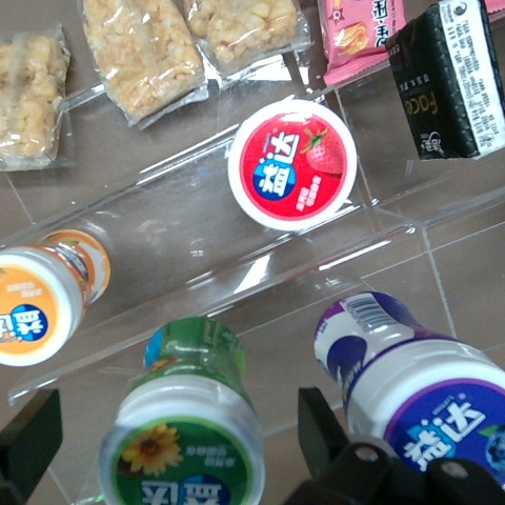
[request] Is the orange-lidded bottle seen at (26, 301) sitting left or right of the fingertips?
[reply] Left.
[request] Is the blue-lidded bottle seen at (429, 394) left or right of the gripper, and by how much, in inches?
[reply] Probably 3 in right.
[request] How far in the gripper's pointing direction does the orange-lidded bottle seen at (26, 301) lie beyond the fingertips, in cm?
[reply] The orange-lidded bottle seen at (26, 301) is 3 cm ahead.
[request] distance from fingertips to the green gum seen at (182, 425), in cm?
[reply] About 3 cm.
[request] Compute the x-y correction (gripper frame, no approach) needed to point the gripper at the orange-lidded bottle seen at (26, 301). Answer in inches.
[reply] The sideways and vertical offset from the gripper's axis to the orange-lidded bottle seen at (26, 301) is 3 in left and 1 in up.
